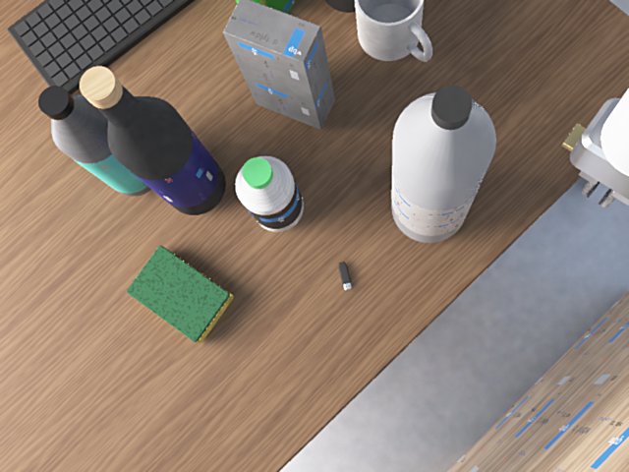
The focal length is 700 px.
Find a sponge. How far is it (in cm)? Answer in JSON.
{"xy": [180, 294], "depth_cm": 81.0}
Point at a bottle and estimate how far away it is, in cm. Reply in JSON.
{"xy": [86, 139], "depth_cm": 70.4}
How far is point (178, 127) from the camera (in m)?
0.675
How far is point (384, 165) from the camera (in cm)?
84.5
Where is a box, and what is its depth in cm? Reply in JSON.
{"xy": [282, 61], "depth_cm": 70.3}
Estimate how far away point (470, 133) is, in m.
0.555
